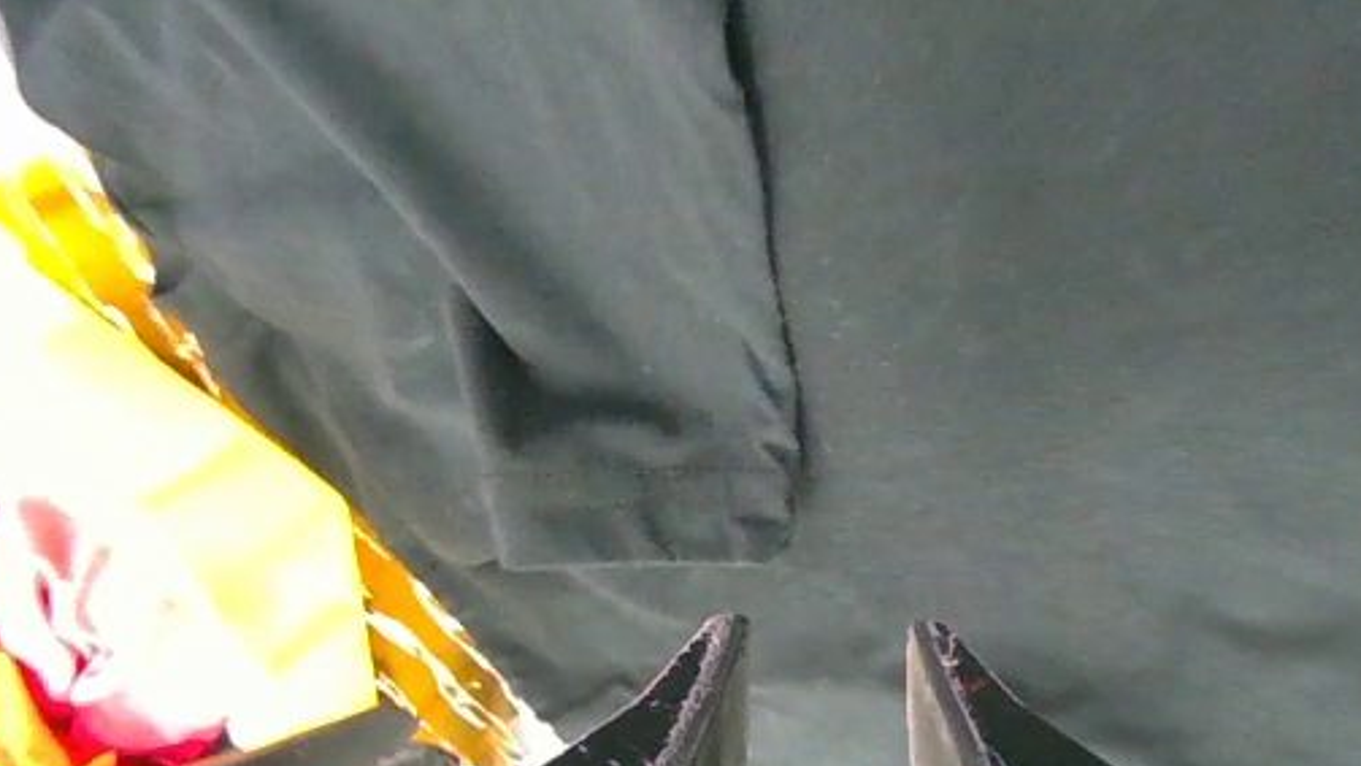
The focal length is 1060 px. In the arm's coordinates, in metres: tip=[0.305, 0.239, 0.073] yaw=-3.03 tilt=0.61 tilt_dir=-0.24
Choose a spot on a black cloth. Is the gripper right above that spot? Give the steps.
Black cloth: at (1132, 263)
Spot straight below the gripper: (1024, 428)
Offset right in the image ≈ 0.015 m
Offset up in the image ≈ 0.036 m
Image right, in the arm's axes = (cos(yaw), sin(yaw)) = (cos(-3.03), sin(-3.03)) = (-0.994, -0.111)
Image up, in the arm's axes = (-sin(yaw), cos(yaw)) = (0.111, -0.994)
Move = offset right × image right + offset up × image up = 0.015 × (-0.994, -0.111) + 0.036 × (0.111, -0.994) = (-0.011, -0.037) m
New position = tip + move = (0.305, 0.239) + (-0.011, -0.037) = (0.294, 0.202) m
Length of the move = √((-0.011)² + (-0.037)²) = 0.039 m
Lined up (within 0.02 m)? 0.039 ≥ 0.02, so no
